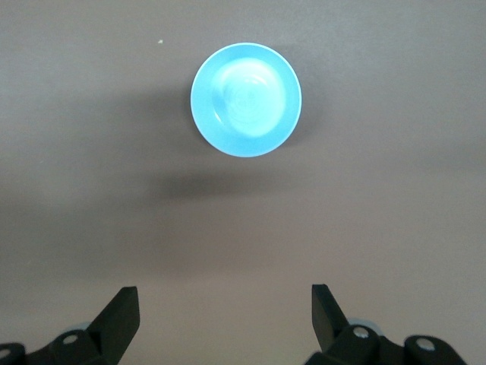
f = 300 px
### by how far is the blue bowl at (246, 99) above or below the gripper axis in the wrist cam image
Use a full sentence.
Aligning the fingers with the blue bowl, as seen in the wrist camera, takes a vertical move of 13.8cm up.

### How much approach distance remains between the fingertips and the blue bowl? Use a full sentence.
Measured along the approach axis, the fingertips are short of the blue bowl by 21.3cm.

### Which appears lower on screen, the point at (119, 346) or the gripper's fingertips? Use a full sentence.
In the shot, the point at (119, 346) appears lower than the gripper's fingertips.

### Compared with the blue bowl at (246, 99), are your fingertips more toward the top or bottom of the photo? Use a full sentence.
The fingertips are closer to the bottom edge than the blue bowl at (246, 99).

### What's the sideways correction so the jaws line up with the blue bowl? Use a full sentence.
To be in line with the blue bowl, the fingertips should slide 1.5cm to the right.

